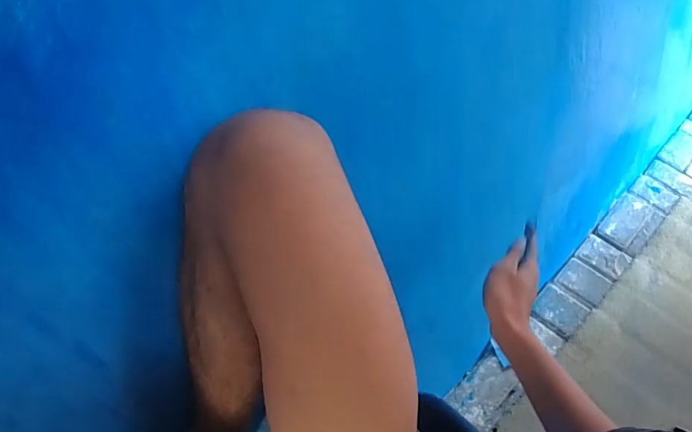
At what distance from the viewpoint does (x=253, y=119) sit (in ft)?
0.995

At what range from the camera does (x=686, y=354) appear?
2.720 feet

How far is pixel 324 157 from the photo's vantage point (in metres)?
0.319

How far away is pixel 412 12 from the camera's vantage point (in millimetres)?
440

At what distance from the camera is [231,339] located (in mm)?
378

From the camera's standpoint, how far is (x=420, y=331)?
29.76 inches

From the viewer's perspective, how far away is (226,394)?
16.57 inches

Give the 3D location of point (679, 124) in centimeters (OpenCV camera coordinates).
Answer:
(116.2, -40.0, 130.9)

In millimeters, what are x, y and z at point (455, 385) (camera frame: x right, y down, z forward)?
(247, 393, 979)

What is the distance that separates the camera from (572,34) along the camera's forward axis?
2.095 ft

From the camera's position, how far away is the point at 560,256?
1.058 meters

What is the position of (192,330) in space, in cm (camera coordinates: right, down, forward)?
(-14.5, 9.7, 39.6)
